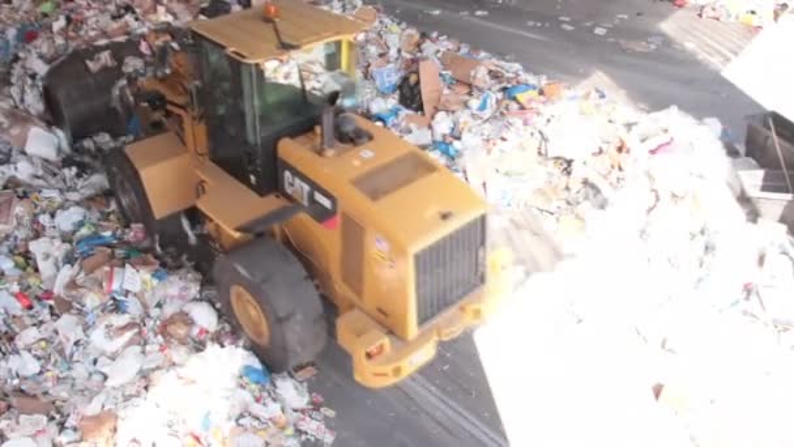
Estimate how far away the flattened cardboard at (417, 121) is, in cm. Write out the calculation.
Opposite edges: (404, 118), (430, 122)
Real span ≈ 21.5 cm
Span in pixels = √((430 - 404)² + (122 - 118)²) = 26 px
Focal length ≈ 820 px
Distance from the camera = focal length × real span / span in pixels = 820 × 21.5 / 26 = 678.1 cm
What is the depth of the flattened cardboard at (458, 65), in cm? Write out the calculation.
Opposite edges: (441, 56), (475, 70)
Real span ≈ 33.1 cm
Span in pixels = √((475 - 441)² + (70 - 56)²) = 37 px
Distance from the camera = focal length × real span / span in pixels = 820 × 33.1 / 37 = 733.6 cm
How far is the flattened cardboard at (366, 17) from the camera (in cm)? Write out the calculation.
Opposite edges: (356, 9), (374, 22)
Real span ≈ 23.5 cm
Span in pixels = √((374 - 356)² + (22 - 9)²) = 22 px
Distance from the camera = focal length × real span / span in pixels = 820 × 23.5 / 22 = 875.9 cm
